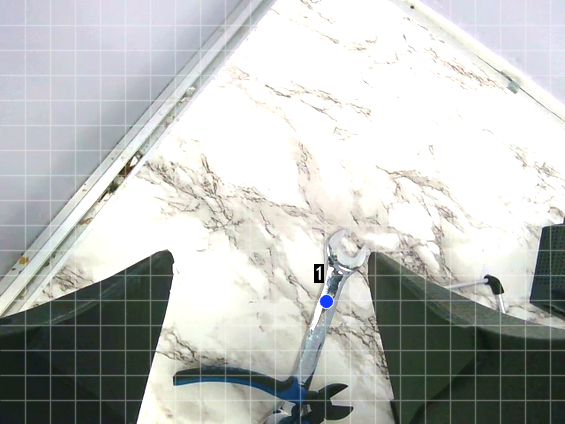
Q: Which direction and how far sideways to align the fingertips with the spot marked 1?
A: 4.7cm to the right
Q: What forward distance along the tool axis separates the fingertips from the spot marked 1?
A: 7.2cm
